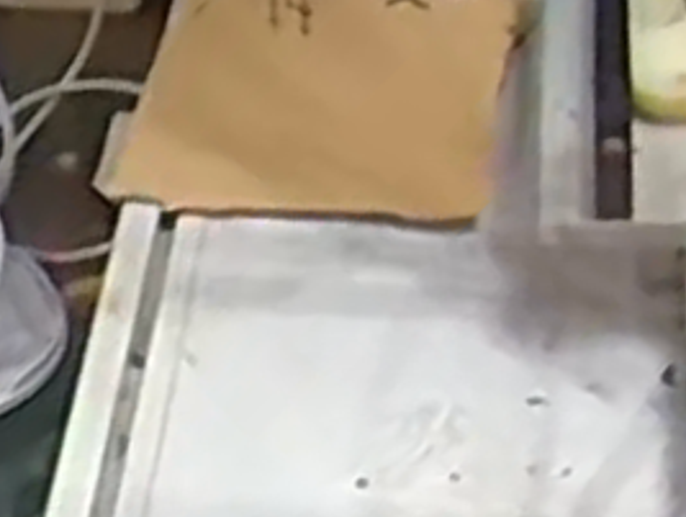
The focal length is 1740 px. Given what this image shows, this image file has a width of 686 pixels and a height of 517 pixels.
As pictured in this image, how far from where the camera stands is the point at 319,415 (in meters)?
0.466

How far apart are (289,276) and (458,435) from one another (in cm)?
7.6

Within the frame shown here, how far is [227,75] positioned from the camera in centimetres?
58.5

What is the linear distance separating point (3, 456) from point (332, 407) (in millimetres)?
233

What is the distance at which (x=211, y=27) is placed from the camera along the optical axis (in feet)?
1.921

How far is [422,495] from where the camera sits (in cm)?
44.2

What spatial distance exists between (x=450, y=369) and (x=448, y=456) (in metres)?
0.031

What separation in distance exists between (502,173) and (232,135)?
4.19 inches

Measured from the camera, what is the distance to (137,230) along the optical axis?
0.523m

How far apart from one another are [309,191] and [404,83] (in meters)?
0.055

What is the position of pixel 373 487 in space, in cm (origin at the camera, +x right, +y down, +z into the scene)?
(0.8, 5.9, 44.8)

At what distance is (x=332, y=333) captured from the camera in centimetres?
48.4

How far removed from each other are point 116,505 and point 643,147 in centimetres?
16.7

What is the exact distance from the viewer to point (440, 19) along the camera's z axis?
22.11 inches

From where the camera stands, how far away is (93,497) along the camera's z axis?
0.461 m

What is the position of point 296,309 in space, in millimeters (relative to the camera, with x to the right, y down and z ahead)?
(-13, 14, 490)

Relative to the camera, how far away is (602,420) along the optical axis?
0.449 m

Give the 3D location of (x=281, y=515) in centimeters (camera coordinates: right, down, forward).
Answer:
(-1.6, 6.6, 44.6)
